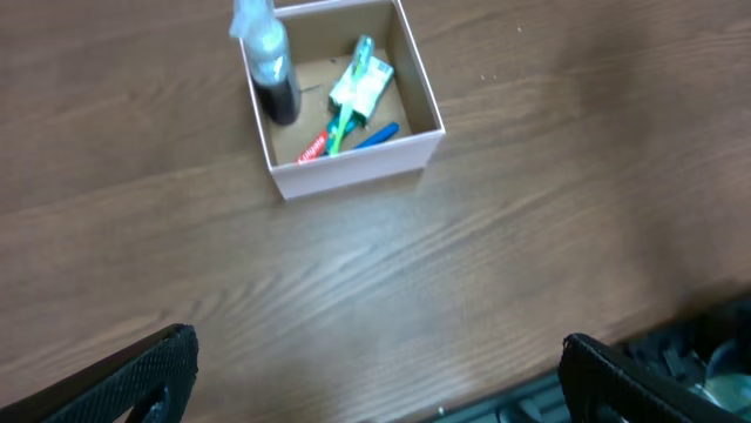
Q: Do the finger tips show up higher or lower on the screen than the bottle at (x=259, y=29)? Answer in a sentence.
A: In the photo, the finger tips appear lower than the bottle at (x=259, y=29).
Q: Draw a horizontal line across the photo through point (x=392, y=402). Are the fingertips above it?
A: Yes.
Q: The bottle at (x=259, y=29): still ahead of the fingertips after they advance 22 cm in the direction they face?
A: Yes.
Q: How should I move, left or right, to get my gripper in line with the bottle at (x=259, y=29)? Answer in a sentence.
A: To bring the tool in line with the bottle at (x=259, y=29), nudge it left.
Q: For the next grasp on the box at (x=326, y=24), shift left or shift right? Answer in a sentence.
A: Relative to the gripper, the box at (x=326, y=24) is on the left.
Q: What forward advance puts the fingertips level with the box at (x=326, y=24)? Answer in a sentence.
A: The forward offset of the box at (x=326, y=24) from the gripper's fingertips along the approach axis is 43.7 cm.
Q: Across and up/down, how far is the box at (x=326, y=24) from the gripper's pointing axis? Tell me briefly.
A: You'd move 6.0 cm left and 7.5 cm up.
